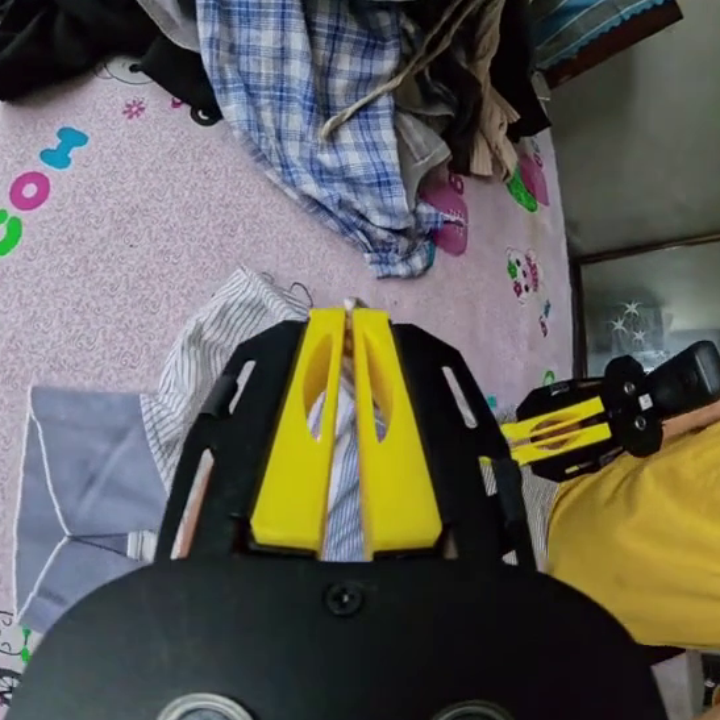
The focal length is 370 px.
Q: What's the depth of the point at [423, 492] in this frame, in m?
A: Its depth is about 0.073 m.
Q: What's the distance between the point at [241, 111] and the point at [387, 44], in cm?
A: 19.0 cm
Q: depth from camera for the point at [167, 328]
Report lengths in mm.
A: The camera is 327 mm from the point at [167, 328].
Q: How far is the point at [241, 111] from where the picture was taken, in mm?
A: Its depth is about 321 mm.
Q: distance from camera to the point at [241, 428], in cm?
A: Somewhere near 8.1 cm.
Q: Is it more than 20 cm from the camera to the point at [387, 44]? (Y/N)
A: Y
